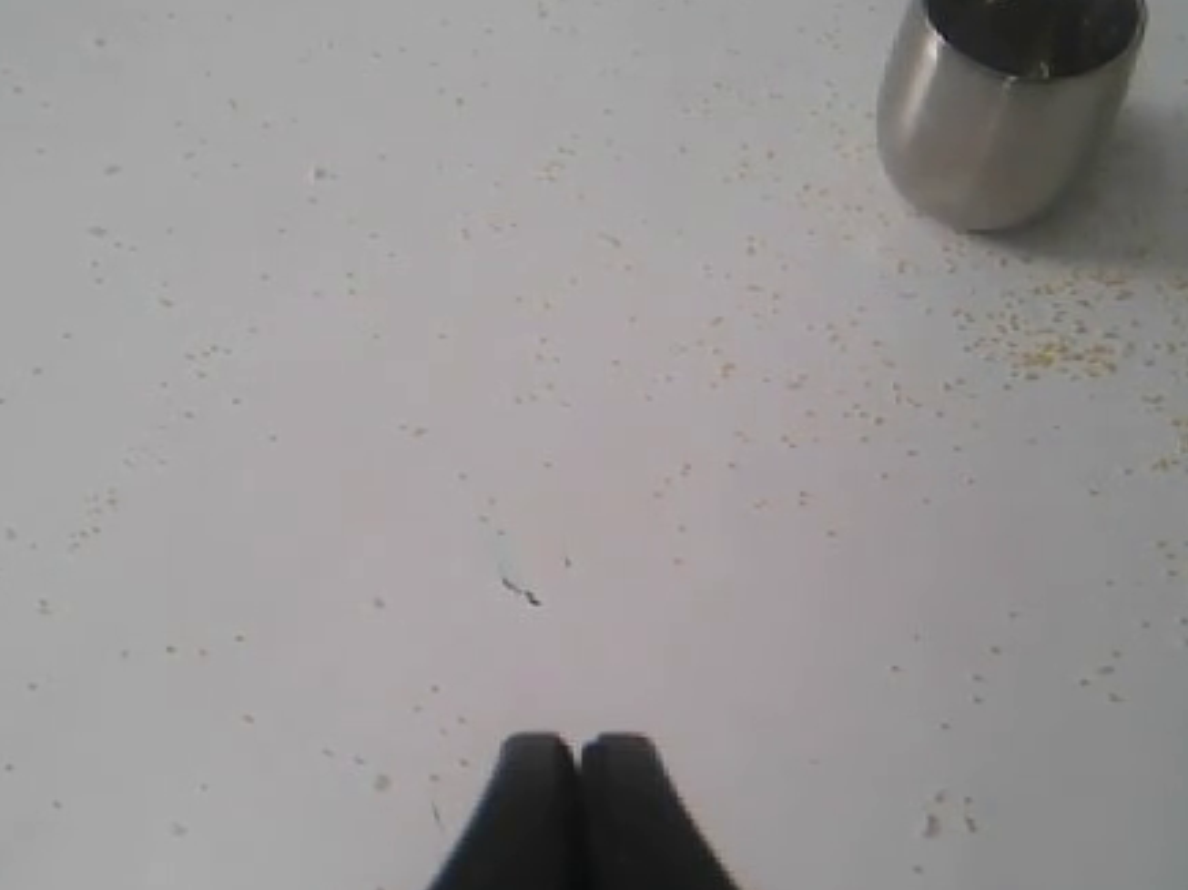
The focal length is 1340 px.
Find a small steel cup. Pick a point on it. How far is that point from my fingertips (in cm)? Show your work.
Where the fingertips would meet: pixel (573, 832), depth: about 12.0 cm
Small steel cup: pixel (987, 110), depth: about 40.2 cm
Forward = object depth - fingertip depth = 40.2 - 12.0 = 28.2 cm
Right of the fingertips: about 12.7 cm
Down from the fingertips: about -14.0 cm
Total distance = sqrt(forward^2 + right^2 + down^2) = sqrt(28.2^2 + 12.7^2 + (-14.0)^2) = 33.9 cm
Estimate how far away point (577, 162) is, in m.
0.481
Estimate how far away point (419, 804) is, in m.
0.370
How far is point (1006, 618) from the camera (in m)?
0.390
